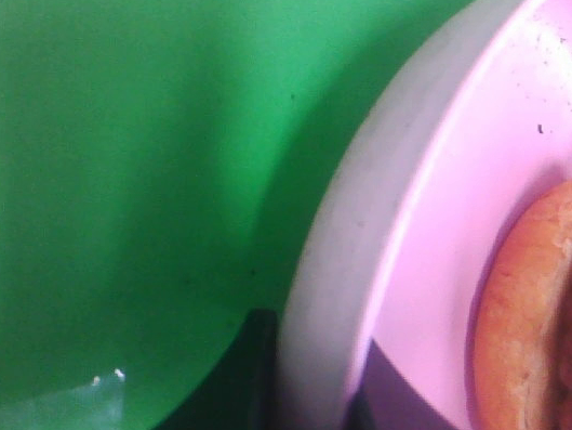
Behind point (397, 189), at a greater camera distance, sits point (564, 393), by 6 cm.
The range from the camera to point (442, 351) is 16 cm.
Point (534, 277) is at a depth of 15 cm.
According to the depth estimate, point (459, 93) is 9 cm from the camera.
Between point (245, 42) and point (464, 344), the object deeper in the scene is point (464, 344).
